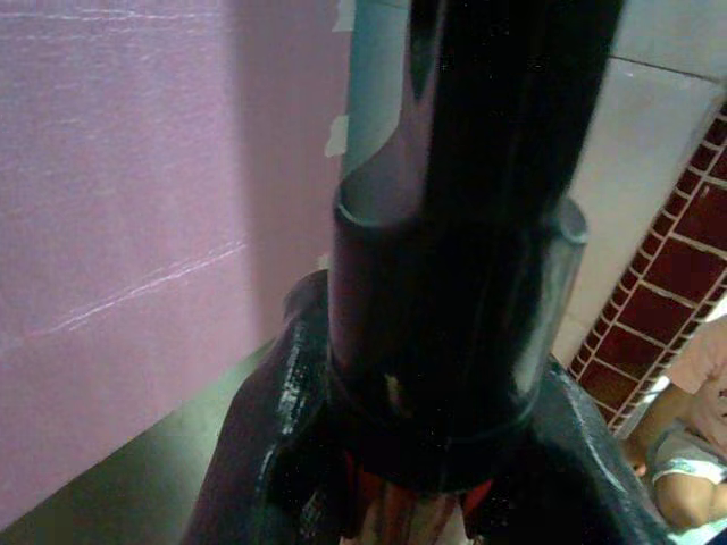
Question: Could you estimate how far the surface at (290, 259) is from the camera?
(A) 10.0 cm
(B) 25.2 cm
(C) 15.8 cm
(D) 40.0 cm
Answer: D

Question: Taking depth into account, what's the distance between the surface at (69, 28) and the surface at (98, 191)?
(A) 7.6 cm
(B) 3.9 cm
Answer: A

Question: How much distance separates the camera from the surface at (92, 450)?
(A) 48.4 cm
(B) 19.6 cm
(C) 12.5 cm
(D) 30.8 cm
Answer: D

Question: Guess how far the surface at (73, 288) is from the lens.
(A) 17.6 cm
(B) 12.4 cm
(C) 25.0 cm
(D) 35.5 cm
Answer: C

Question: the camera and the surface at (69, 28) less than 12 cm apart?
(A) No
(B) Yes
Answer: A

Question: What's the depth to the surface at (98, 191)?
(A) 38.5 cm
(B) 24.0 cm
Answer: B

